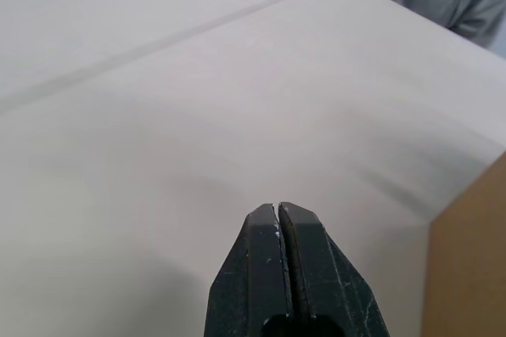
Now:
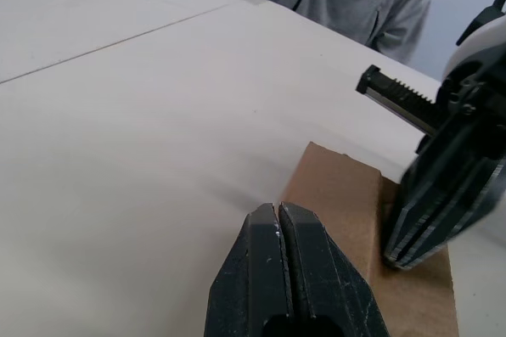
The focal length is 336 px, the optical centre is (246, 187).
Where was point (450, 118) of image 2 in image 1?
out of view
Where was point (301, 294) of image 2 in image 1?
on the gripper
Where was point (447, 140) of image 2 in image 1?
out of view
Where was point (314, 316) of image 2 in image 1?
on the gripper
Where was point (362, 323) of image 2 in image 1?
on the gripper
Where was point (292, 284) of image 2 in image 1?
on the gripper
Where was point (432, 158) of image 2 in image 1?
moved
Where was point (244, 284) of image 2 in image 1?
on the gripper
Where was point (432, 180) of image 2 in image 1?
out of view
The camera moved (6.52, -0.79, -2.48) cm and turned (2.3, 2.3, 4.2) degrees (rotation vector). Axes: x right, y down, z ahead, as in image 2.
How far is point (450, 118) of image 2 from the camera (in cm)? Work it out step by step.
Same point in image 1: out of view, so can't triangulate
Estimated depth ≈ 12.6 cm
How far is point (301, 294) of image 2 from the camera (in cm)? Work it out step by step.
Same point in image 1: it moves with the camera, so can't triangulate
Estimated depth ≈ 6.1 cm
